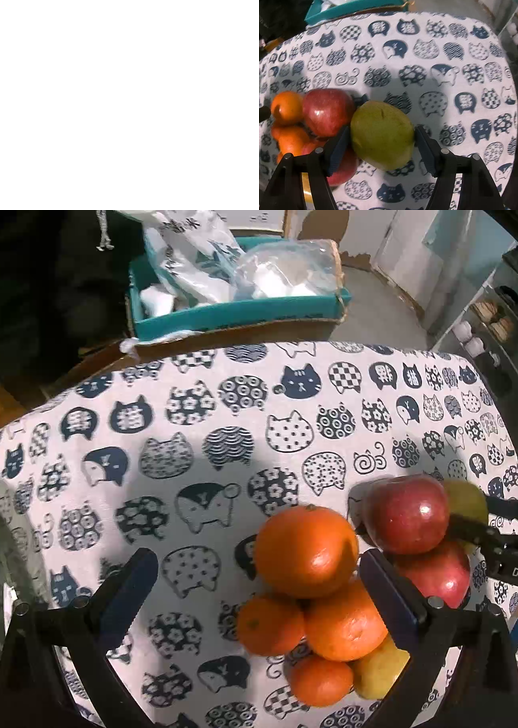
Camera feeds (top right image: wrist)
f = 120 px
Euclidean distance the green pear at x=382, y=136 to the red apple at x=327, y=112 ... 0.06m
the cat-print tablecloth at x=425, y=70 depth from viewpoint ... 0.16m
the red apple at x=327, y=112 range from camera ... 0.11m
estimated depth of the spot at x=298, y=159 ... 0.06m
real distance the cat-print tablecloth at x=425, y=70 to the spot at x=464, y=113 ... 0.09m
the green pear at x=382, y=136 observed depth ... 0.10m
